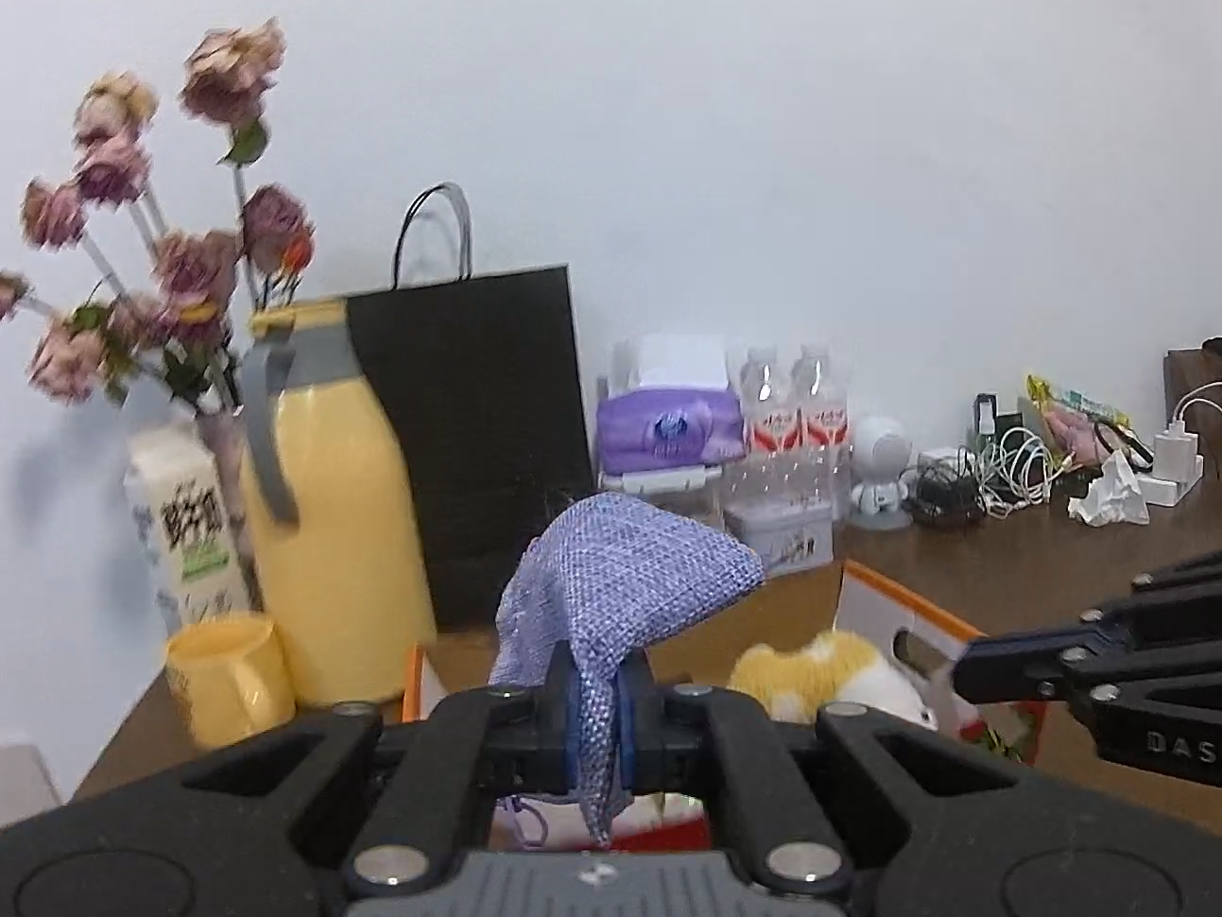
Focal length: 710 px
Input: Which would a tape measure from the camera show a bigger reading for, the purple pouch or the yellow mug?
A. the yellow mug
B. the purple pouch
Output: B.
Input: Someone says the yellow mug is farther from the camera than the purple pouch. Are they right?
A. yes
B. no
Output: B.
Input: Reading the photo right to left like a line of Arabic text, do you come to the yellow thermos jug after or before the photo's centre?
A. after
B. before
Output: A.
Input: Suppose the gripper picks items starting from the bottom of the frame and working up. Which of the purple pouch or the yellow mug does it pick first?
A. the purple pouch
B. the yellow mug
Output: B.
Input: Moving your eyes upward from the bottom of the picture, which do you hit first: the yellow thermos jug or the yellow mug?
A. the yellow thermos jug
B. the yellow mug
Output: B.
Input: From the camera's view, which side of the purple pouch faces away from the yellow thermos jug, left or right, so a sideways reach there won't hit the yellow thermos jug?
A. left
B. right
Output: B.
